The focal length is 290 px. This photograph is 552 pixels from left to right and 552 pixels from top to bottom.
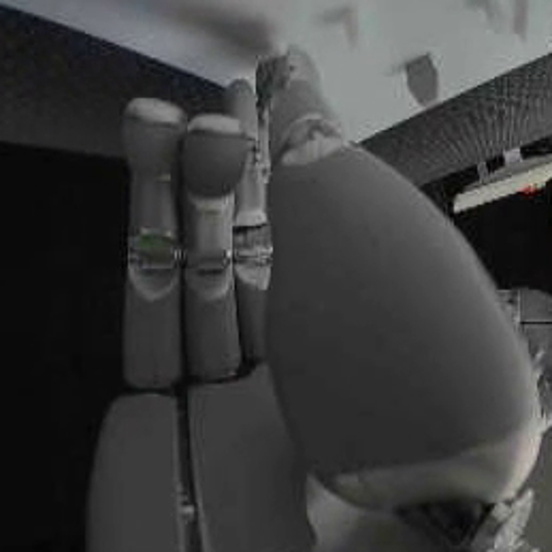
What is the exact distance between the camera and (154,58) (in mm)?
115

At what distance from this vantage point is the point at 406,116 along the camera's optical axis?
0.713 ft

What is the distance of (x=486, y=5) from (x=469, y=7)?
0.01 meters

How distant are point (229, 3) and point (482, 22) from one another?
139mm

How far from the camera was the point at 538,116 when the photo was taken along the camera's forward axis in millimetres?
262

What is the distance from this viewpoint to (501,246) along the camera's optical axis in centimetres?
201.9

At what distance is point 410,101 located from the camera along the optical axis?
0.19 meters

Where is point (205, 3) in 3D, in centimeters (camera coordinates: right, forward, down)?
(-3.2, 8.8, -8.2)

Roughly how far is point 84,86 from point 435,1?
0.605 ft

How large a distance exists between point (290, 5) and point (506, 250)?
275.5 cm

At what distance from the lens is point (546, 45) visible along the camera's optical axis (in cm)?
11.3

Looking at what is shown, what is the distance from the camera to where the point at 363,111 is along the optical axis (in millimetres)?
200

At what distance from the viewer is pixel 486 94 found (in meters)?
0.20

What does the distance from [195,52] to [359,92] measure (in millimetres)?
114

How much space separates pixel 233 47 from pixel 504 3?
0.15m

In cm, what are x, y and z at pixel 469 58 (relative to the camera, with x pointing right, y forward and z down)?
(12.9, 13.5, -11.2)

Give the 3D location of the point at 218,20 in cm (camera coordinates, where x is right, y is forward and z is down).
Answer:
(-2.8, 9.8, -8.2)

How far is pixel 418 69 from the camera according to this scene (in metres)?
0.14
